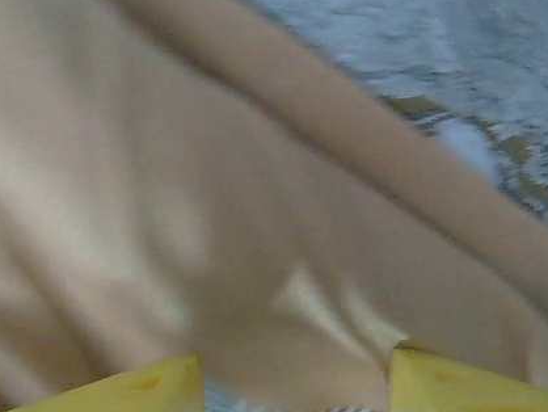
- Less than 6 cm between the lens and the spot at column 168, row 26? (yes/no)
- No.
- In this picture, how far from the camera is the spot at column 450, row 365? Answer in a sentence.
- The camera is separated from the spot at column 450, row 365 by 8.3 cm.
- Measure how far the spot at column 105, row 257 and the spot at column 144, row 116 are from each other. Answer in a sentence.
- The spot at column 105, row 257 and the spot at column 144, row 116 are 2.7 cm apart.
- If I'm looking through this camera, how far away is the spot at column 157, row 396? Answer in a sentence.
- The distance from the camera to the spot at column 157, row 396 is 7.6 cm.
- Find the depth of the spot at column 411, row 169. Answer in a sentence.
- Looking through the camera, the spot at column 411, row 169 is about 9.2 cm away.
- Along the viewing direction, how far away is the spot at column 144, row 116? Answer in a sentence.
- The spot at column 144, row 116 has a depth from the camera of 9.2 cm.
